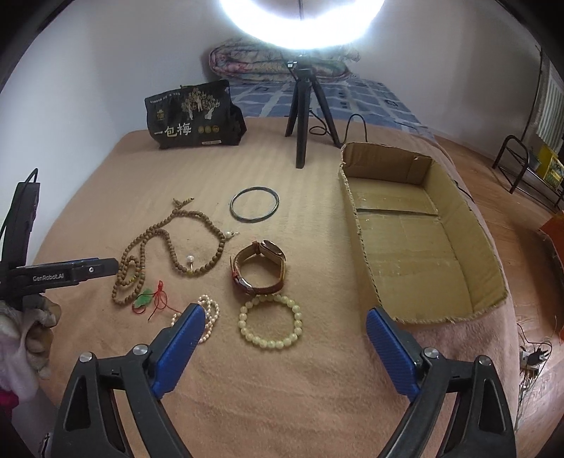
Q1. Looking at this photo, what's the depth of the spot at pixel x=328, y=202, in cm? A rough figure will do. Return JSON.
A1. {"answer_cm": 30}

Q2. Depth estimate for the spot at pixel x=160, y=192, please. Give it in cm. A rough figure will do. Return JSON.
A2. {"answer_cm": 34}

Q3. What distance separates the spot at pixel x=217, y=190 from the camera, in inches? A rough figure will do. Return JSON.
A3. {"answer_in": 13}

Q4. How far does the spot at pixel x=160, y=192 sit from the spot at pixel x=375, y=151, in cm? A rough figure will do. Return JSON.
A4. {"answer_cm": 37}

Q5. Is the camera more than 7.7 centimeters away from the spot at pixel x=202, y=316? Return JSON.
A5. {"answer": true}

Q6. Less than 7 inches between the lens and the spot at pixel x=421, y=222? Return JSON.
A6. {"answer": false}

